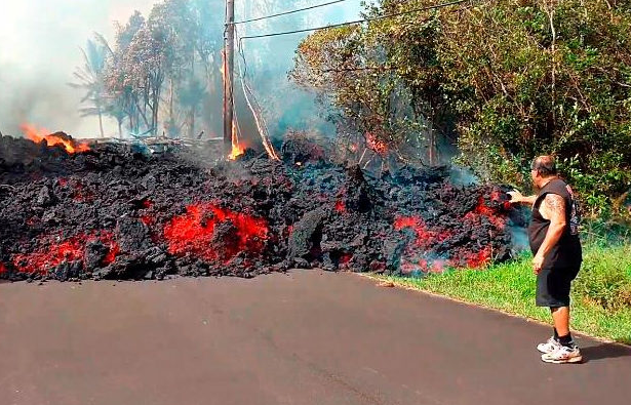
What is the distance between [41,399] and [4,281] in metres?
4.90

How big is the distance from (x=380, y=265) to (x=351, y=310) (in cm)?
299

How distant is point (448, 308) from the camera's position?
7.27m

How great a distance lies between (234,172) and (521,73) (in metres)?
6.80

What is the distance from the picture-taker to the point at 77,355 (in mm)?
5484

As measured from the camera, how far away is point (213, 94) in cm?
3219

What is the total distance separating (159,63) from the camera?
116 feet

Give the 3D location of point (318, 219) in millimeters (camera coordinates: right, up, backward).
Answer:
(53, -298, -10852)

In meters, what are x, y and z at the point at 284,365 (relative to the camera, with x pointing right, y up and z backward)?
(-0.25, -1.35, -5.25)

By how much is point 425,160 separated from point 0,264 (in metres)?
12.8

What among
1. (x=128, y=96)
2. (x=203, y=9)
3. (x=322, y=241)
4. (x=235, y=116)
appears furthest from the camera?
(x=128, y=96)

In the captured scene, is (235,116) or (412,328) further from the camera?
(235,116)

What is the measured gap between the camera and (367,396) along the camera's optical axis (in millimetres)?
4570

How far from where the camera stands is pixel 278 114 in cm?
2619

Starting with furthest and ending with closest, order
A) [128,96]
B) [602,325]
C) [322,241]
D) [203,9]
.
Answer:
[128,96]
[203,9]
[322,241]
[602,325]

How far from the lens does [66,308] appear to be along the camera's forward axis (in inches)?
287

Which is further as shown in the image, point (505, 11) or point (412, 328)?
point (505, 11)

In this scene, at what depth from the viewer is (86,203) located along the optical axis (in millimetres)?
10992

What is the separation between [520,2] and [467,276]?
630cm

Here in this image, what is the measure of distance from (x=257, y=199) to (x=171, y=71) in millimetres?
25775

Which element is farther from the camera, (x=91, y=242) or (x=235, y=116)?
(x=235, y=116)

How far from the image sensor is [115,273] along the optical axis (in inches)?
352

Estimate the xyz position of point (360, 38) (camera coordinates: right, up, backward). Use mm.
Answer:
(1328, 4829, -18688)
